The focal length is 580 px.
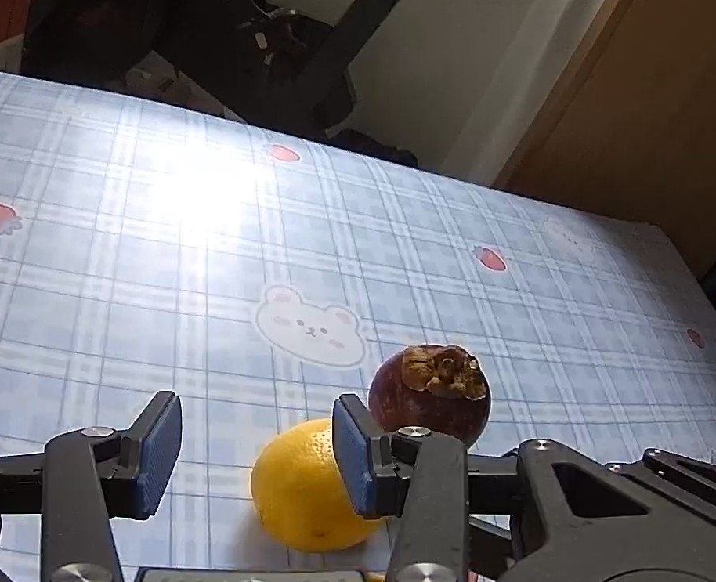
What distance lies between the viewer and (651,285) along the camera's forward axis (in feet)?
1.731

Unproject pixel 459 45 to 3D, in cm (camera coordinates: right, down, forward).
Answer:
(22.3, -49.7, 112.4)

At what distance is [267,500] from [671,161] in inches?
24.18

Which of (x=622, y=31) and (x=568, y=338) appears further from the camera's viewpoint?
(x=622, y=31)

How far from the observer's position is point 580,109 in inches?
23.24

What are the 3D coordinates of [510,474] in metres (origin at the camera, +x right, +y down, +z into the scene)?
(0.027, 0.032, 0.096)

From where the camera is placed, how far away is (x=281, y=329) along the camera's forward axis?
0.979 feet

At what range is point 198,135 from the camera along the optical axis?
38.4 centimetres

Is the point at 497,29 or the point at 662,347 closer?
the point at 662,347

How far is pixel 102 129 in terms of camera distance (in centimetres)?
34.6

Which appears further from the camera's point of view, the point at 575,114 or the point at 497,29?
the point at 497,29

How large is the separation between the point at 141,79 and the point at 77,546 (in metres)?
1.172

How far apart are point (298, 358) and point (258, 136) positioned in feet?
0.653

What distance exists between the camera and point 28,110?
0.330 m

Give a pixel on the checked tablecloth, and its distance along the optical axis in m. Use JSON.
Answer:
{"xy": [30, 285], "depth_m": 0.246}

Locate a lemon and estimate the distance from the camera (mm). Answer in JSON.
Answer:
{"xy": [305, 489], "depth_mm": 194}

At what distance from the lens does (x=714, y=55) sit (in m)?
0.516

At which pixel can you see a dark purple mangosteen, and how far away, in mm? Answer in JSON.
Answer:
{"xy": [430, 395], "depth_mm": 245}

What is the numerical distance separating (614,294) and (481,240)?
0.144 m

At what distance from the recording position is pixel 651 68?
1.782ft
